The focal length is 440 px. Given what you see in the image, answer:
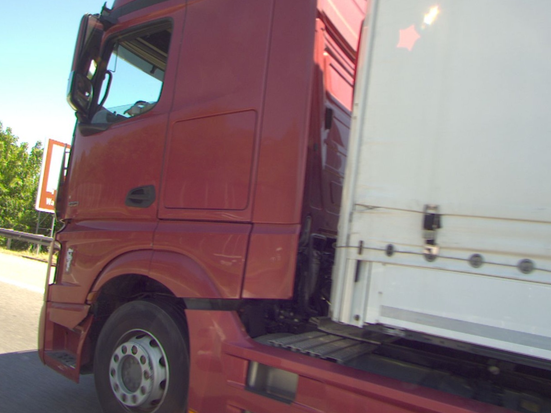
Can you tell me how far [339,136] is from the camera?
2.39 metres

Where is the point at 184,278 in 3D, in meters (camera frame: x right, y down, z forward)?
(-0.59, 0.45, 2.84)

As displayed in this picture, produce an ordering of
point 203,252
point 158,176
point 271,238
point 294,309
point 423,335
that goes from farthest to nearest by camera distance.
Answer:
point 423,335, point 158,176, point 203,252, point 271,238, point 294,309

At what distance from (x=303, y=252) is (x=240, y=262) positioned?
0.42 metres

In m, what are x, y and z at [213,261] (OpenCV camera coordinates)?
(-0.38, 0.33, 2.73)

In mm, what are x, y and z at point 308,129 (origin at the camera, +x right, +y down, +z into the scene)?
(181, -404, 2487)

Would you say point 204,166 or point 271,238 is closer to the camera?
point 271,238

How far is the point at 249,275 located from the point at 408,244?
94cm

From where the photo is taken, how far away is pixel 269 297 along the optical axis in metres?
2.48

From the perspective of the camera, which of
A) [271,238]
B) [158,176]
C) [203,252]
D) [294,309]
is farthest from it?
[158,176]

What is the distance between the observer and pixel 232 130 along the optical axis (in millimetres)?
2802

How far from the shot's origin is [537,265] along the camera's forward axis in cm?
182

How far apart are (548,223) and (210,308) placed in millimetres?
1956

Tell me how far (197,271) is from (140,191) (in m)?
0.78

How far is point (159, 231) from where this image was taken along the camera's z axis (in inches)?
122

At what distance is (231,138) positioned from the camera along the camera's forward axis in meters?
2.83

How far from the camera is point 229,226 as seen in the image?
8.93ft

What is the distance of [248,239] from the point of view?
2.66 meters

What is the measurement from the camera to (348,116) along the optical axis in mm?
2388

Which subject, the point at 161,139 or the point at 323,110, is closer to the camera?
the point at 323,110

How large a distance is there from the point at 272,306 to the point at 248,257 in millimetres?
329

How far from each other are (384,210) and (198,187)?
48.9 inches

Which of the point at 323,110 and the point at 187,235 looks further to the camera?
the point at 187,235
